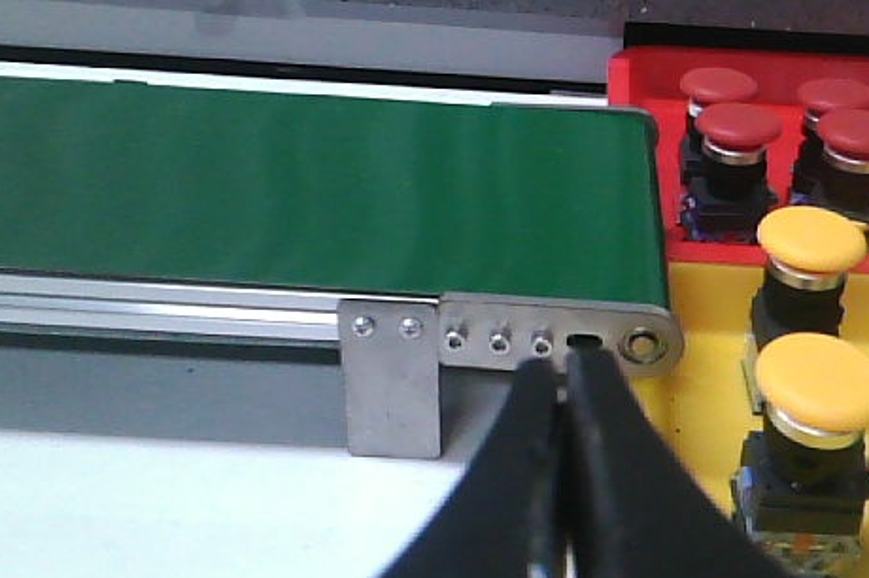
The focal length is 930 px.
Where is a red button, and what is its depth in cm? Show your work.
Pixel: (737, 127)
Endpoints: (698, 127), (781, 127)
Size in pixels = 781 − 698 = 83 px
True size ≈ 3.6 cm
Distance = focal length × true size / size in pixels = 930 × 3.6 / 83 = 40.3 cm
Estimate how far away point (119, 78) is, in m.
0.617
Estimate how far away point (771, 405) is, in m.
0.266
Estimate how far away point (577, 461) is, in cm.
8.7
